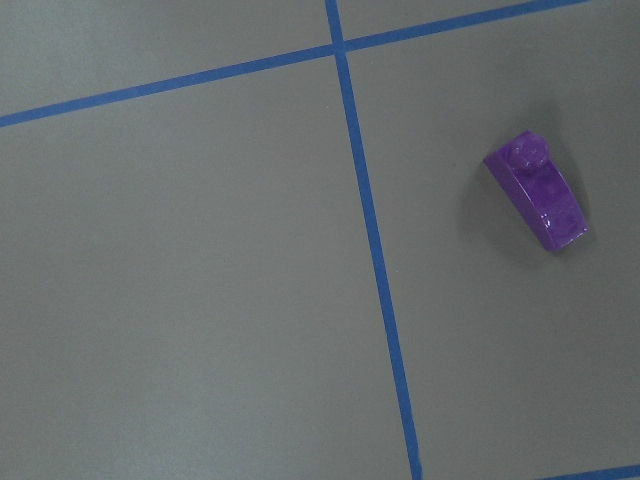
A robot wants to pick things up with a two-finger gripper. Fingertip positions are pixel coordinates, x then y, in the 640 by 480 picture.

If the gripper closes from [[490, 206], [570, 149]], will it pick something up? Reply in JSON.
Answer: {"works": true}

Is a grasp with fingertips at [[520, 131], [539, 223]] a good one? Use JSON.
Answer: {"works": false, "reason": "slips"}

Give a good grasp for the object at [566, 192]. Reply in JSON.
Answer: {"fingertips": [[511, 210], [569, 172]]}

